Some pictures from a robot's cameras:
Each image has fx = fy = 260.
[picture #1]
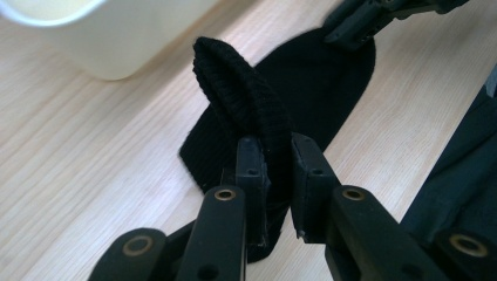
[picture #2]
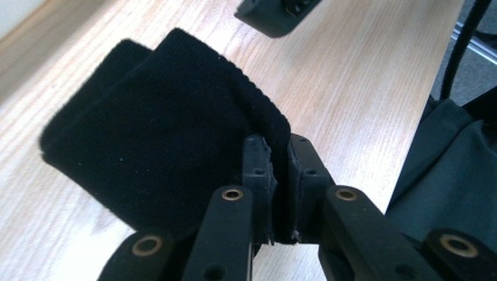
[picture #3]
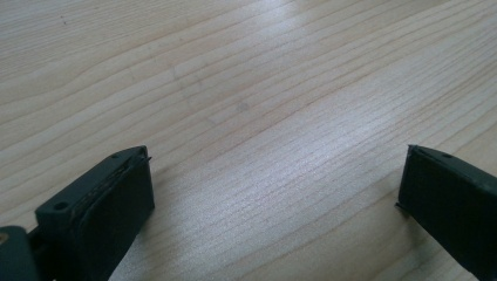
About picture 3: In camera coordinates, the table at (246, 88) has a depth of 120 mm.
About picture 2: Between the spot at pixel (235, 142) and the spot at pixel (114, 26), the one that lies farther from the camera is the spot at pixel (114, 26).
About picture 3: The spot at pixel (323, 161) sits 104 mm from the camera.
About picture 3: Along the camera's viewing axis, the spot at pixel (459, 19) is 140 mm out.
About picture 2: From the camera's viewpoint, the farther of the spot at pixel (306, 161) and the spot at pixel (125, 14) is the spot at pixel (125, 14).
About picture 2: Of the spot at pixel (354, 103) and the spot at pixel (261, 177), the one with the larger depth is the spot at pixel (354, 103).
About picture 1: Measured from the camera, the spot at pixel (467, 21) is 239 mm away.
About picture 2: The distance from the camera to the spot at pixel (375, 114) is 158 mm.
